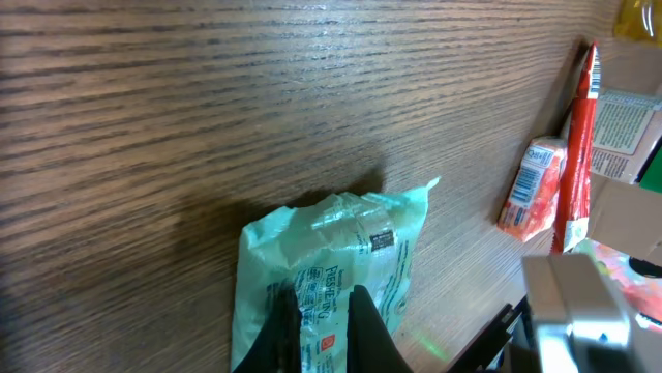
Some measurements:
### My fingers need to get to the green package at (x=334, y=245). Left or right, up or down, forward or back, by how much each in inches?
right 0.1 / up 0.6 / forward 0.3

